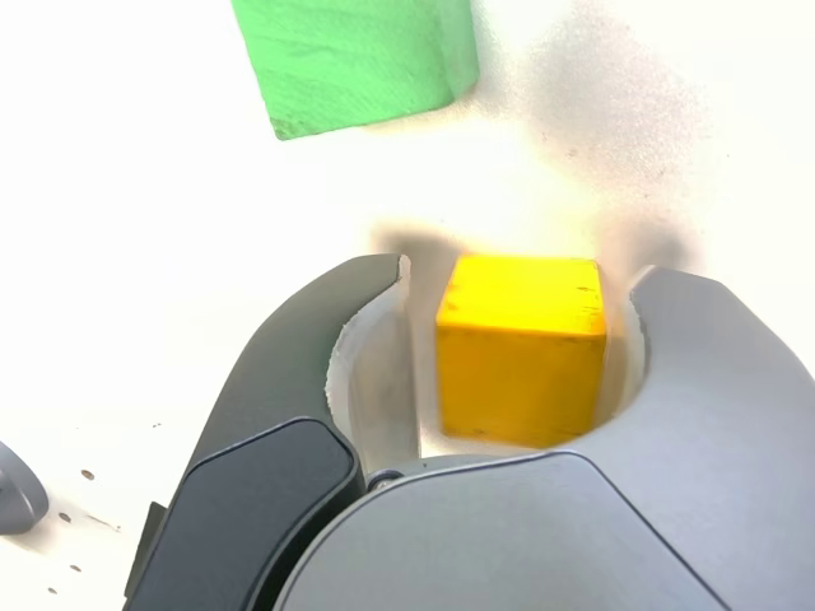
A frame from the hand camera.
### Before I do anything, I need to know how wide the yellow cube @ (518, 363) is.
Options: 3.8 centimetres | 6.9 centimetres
3.8 centimetres

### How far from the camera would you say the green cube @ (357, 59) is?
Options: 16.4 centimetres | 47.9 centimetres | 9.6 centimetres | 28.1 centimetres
9.6 centimetres

